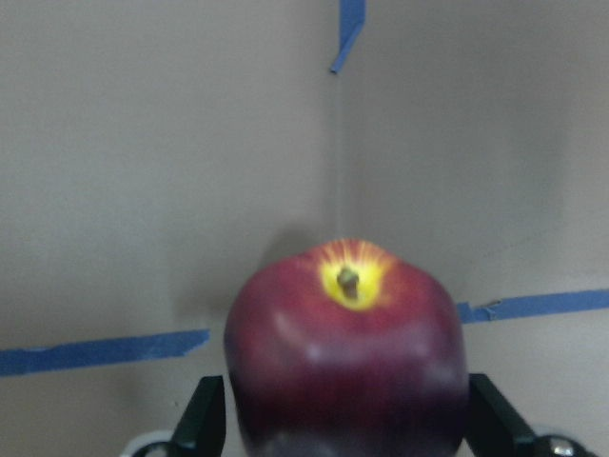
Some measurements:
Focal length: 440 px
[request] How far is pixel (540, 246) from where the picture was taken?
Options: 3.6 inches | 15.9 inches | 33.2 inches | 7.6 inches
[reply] 7.6 inches
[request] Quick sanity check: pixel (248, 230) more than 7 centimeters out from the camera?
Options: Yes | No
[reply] Yes
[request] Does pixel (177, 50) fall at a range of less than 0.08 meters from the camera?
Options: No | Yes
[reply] No
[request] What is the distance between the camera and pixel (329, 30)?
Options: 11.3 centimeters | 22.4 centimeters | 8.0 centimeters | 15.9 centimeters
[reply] 15.9 centimeters
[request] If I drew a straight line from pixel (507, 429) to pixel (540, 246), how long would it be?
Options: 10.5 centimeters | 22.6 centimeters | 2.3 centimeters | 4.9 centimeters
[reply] 10.5 centimeters
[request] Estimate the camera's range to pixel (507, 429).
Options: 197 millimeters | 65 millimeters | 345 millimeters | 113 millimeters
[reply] 113 millimeters
